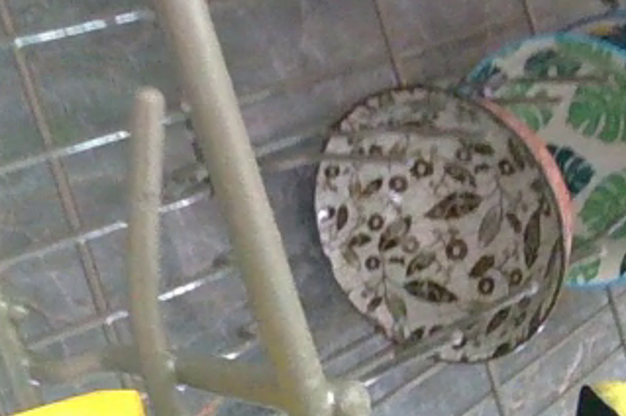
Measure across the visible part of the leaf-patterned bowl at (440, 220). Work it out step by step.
Physical span ~ 11.6 cm
Edges: (338, 122), (541, 325)
Span in the image = sqrt((541 - 338)**2 + (325 - 122)**2) = 287 px
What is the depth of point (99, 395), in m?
0.09
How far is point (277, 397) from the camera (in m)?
0.08
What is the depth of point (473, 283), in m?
0.35
